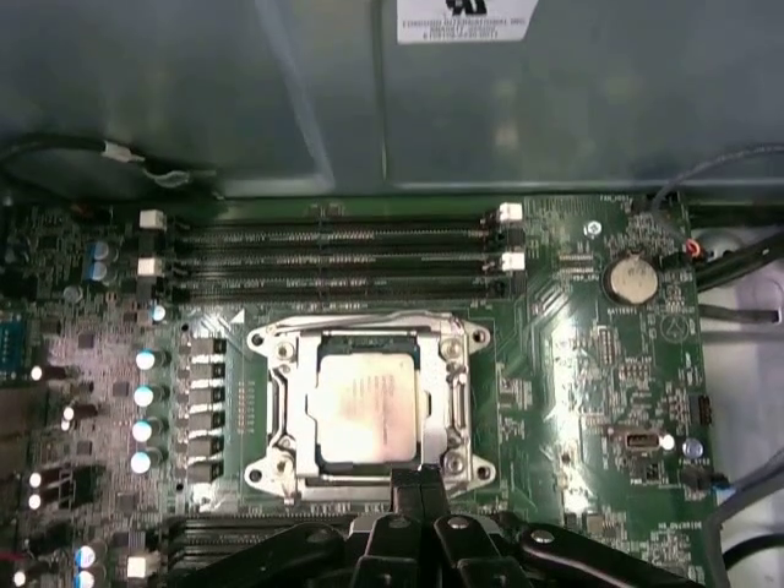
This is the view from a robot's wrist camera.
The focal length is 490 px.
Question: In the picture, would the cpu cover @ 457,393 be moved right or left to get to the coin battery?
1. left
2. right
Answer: 2.

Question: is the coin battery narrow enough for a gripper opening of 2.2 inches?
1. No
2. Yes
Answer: 2.

